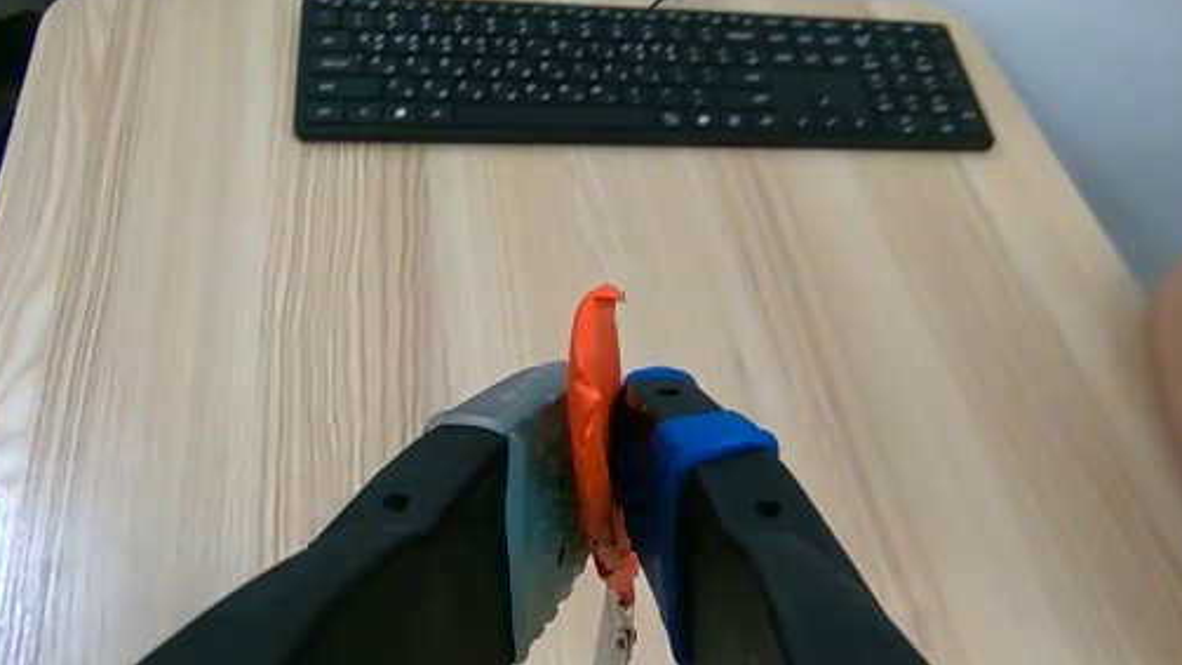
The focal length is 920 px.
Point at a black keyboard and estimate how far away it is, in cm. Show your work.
Position in the image: (393, 69)
Edge pixels: (300, 66), (969, 82)
Apparent span = √((969 − 300)² + (82 − 66)²) = 669 px
Actual span ≈ 40.9 cm
Depth = focal length × actual span / apparent span = 920 × 40.9 / 669 = 56.2 cm
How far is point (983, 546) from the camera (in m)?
0.413
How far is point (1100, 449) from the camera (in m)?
0.457
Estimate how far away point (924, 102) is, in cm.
58.2
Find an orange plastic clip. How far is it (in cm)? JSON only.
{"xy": [593, 386], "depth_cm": 11.7}
